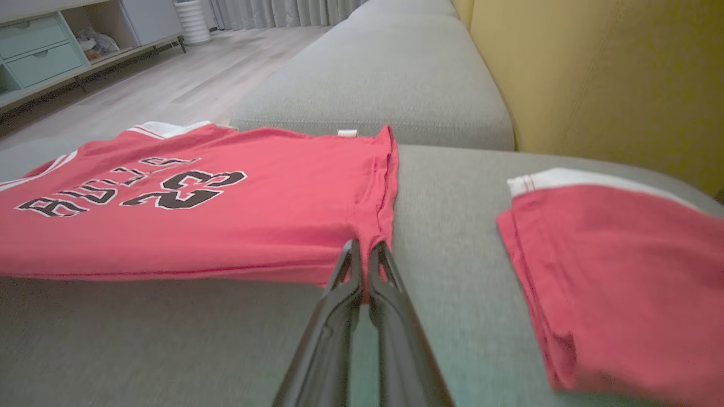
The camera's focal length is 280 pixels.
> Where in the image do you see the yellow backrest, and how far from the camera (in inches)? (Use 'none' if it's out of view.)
column 611, row 73, 13.0 in
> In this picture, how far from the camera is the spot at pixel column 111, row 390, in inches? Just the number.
5.8
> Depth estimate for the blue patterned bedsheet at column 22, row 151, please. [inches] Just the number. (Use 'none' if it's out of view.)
none
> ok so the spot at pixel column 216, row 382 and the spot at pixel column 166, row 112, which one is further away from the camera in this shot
spot at pixel column 166, row 112
